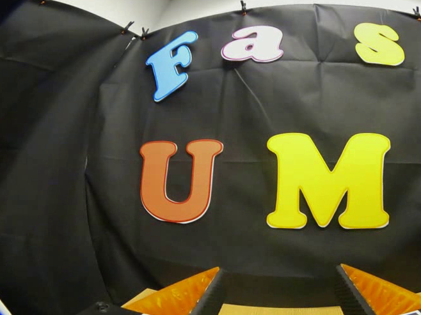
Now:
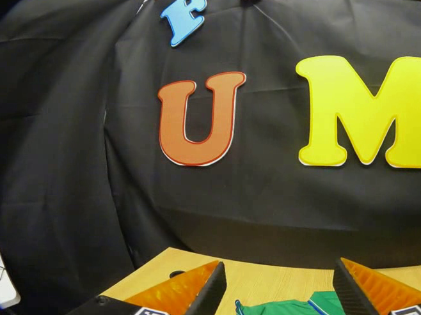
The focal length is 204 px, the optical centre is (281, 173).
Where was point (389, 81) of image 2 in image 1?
[345, 158]
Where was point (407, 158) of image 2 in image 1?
[356, 221]
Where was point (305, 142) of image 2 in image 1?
[272, 209]
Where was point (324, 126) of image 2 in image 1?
[288, 197]
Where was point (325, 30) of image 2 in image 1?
[295, 105]
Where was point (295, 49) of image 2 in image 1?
[267, 123]
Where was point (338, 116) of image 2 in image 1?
[300, 188]
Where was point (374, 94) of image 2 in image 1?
[331, 169]
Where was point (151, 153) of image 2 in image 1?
[132, 205]
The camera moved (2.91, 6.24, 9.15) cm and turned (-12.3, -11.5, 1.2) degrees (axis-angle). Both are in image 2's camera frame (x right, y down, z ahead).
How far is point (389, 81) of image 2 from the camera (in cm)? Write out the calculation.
Same point in image 1: (345, 158)
Lens distortion: too large to triangulate
Estimated depth ≈ 33.3 cm
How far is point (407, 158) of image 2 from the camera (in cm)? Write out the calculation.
Same point in image 1: (356, 221)
Lens distortion: too large to triangulate
Estimated depth ≈ 35.0 cm
